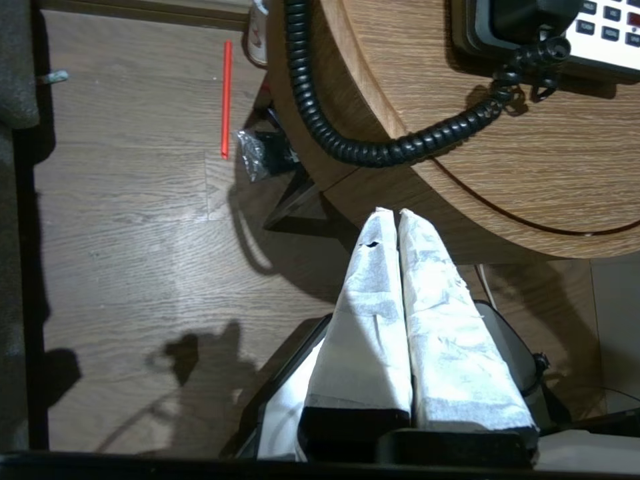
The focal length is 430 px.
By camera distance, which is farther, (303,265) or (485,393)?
(303,265)

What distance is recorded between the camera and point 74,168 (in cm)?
75.5

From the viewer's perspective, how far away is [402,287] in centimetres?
9.8

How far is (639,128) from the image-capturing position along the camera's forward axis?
0.334 meters

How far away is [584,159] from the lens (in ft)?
1.014

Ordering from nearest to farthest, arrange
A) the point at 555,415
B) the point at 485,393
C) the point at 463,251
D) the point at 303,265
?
the point at 485,393
the point at 463,251
the point at 555,415
the point at 303,265

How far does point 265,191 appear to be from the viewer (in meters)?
0.841

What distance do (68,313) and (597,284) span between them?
1.114 metres

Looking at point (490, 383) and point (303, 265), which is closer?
point (490, 383)

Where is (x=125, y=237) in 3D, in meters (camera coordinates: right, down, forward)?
(-0.330, -0.005, 0.764)

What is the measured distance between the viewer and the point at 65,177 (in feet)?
2.463

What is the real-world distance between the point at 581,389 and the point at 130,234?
1047 mm

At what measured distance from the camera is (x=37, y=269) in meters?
0.725

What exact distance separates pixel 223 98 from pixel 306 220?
27.8cm

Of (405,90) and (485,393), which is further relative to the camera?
(405,90)

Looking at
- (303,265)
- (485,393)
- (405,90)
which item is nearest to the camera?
(485,393)

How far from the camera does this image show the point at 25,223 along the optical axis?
727mm

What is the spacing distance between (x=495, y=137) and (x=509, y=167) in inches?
0.87

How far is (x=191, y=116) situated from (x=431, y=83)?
63.1 cm

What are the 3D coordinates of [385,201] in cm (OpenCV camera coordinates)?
(4.9, -2.9, 32.2)

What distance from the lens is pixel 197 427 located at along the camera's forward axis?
2.484 feet

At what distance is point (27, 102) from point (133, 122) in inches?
7.97

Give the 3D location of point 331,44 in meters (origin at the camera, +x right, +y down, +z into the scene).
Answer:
(0.007, -0.121, 0.270)
